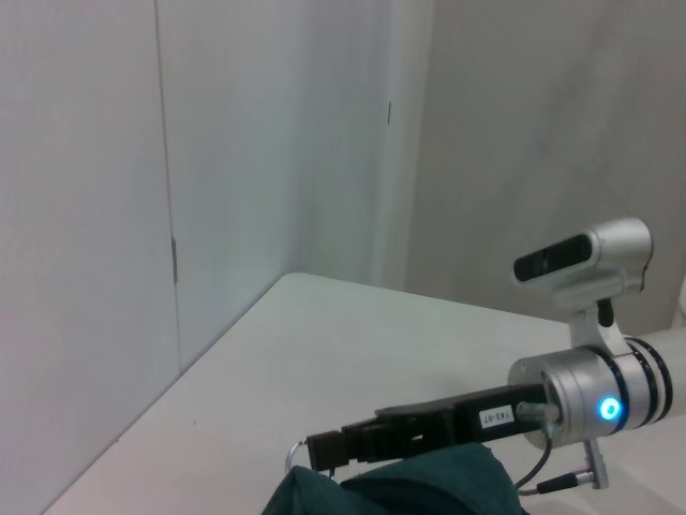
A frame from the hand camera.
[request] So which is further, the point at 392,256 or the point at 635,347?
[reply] The point at 392,256.
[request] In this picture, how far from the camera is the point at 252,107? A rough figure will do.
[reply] Approx. 657 millimeters.
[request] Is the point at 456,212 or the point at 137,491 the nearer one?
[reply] The point at 137,491.
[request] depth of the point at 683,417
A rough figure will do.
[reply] Approx. 618 millimeters.
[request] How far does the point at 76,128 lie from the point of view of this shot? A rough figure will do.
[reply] Approx. 425 millimeters.
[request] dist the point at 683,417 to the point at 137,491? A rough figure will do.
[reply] Approx. 491 millimeters.
